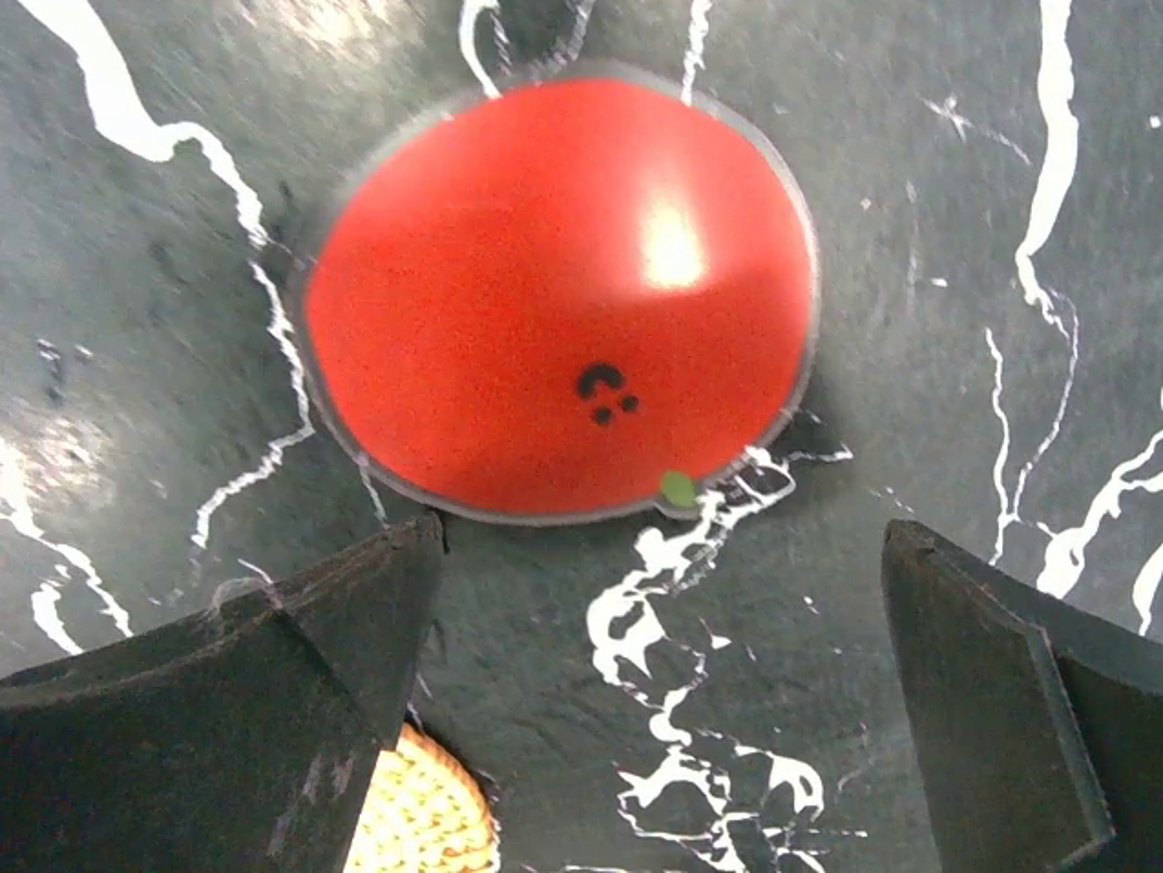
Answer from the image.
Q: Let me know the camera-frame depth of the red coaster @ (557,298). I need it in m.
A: I'd say 0.134 m.
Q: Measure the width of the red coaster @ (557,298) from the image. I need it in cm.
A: It's about 8.8 cm across.
